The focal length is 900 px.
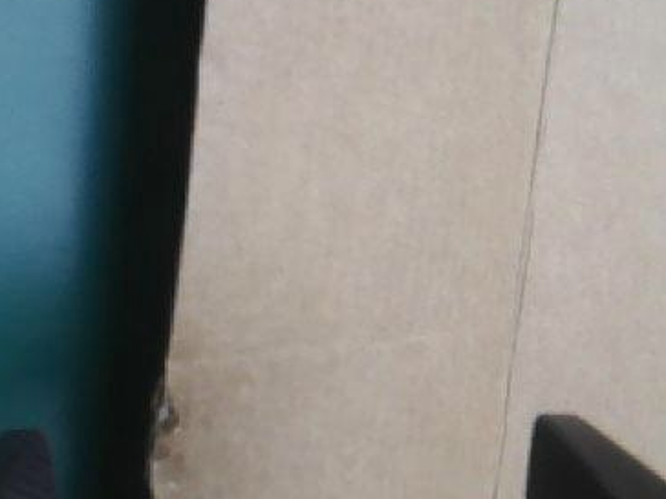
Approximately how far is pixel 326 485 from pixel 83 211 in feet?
0.25

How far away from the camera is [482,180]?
0.19 meters

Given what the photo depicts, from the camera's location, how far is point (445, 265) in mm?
191

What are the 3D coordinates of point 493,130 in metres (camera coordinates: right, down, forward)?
(0.034, -0.025, 0.194)

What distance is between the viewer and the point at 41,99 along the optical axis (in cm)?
13.1

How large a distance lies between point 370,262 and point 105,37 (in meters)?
0.07

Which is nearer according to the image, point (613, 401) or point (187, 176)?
point (187, 176)

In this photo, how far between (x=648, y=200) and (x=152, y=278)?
14.2 centimetres

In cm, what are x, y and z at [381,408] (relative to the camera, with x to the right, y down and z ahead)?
(1.0, 3.2, 18.5)

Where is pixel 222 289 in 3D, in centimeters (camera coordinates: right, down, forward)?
(-1.9, 0.7, 15.6)

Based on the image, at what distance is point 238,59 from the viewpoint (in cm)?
15.1

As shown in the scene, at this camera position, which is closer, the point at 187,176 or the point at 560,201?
the point at 187,176

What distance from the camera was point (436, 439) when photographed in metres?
0.20

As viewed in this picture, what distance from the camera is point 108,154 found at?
0.14 meters

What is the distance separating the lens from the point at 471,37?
0.19m

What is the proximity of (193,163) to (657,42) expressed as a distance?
0.445 ft

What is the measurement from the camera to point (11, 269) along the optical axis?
0.430 ft

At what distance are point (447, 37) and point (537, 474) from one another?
97 millimetres

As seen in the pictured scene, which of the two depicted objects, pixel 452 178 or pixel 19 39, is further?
pixel 452 178

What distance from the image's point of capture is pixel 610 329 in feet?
0.76

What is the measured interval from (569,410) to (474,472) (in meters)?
0.04
